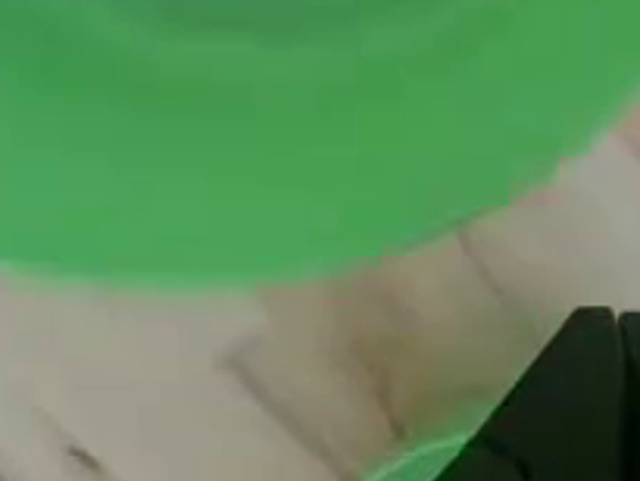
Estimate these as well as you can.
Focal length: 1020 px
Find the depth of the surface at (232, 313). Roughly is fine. It's about 30 centimeters away.
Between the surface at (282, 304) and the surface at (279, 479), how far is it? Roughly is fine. ~6 centimeters
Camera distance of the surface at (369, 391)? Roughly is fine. Its depth is about 30 centimeters.
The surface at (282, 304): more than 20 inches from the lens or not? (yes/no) no
